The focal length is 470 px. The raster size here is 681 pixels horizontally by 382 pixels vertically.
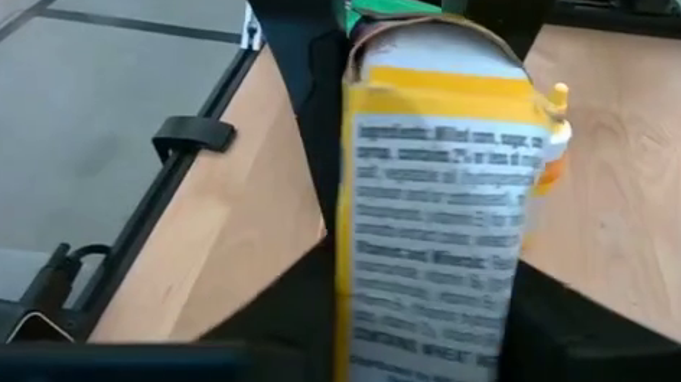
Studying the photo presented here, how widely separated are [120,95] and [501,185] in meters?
1.839

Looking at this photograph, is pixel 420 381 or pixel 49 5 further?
pixel 49 5

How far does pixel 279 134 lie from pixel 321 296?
0.300 metres

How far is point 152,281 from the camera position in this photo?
11.24 inches

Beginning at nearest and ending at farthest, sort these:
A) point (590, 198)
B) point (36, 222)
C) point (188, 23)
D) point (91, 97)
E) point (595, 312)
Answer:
1. point (595, 312)
2. point (590, 198)
3. point (36, 222)
4. point (91, 97)
5. point (188, 23)

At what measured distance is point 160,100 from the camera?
65.38 inches

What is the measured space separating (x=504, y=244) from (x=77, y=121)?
1795 millimetres

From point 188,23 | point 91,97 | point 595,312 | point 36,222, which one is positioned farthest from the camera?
point 188,23

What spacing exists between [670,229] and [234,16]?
6.626ft

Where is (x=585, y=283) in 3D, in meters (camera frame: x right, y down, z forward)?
(0.149, 0.056, 0.282)

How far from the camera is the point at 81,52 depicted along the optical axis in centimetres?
185.1

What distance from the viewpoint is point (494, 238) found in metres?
0.070

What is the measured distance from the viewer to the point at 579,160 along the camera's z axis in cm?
34.4

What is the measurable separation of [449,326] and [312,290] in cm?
2.2

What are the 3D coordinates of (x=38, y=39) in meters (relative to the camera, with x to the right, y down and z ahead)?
(-1.246, -0.626, 1.910)

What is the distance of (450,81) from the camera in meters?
0.069

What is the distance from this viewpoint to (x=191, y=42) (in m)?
1.895

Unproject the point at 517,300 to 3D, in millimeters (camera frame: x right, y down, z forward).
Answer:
(27, 17, 71)

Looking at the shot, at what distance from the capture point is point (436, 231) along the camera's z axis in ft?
0.235

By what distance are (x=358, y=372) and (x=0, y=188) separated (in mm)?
1668

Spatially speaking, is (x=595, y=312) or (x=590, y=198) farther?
(x=590, y=198)

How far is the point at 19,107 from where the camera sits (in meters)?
1.641

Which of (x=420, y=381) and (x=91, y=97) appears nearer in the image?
(x=420, y=381)
